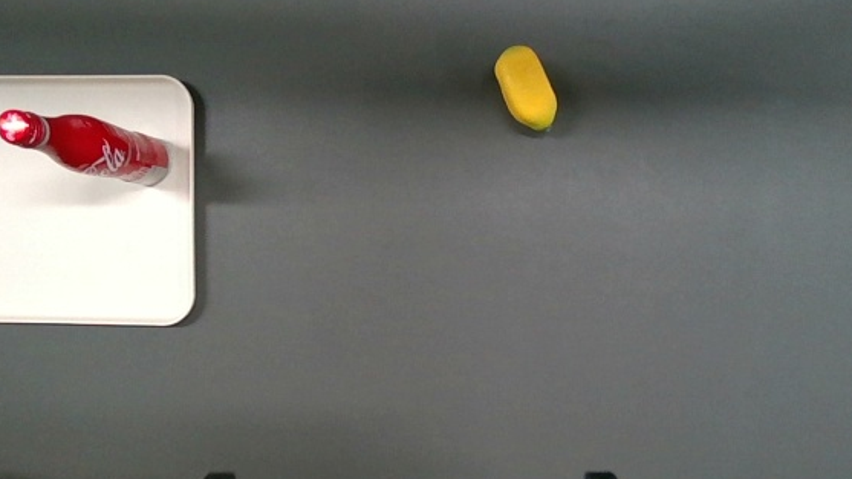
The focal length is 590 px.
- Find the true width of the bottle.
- 5.0 cm
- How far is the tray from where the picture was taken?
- 64.2 cm
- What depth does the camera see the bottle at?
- 50.9 cm
